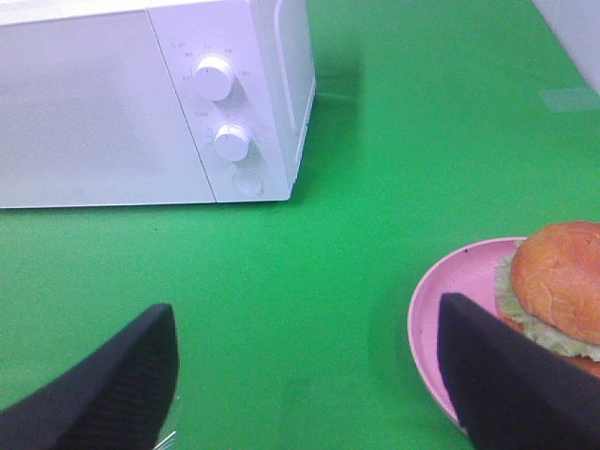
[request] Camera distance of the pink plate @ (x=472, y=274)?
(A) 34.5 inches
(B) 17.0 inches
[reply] (B) 17.0 inches
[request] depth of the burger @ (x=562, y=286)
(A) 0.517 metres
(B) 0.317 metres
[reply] (B) 0.317 metres
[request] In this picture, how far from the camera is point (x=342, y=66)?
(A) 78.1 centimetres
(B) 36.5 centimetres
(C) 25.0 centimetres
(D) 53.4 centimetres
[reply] (A) 78.1 centimetres
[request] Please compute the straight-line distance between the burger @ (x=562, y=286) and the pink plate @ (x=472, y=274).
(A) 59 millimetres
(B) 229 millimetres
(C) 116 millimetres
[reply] (C) 116 millimetres
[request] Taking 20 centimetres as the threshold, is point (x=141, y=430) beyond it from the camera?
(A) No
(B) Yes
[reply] (A) No
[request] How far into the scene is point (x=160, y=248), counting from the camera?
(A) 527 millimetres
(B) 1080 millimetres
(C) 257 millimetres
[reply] (A) 527 millimetres
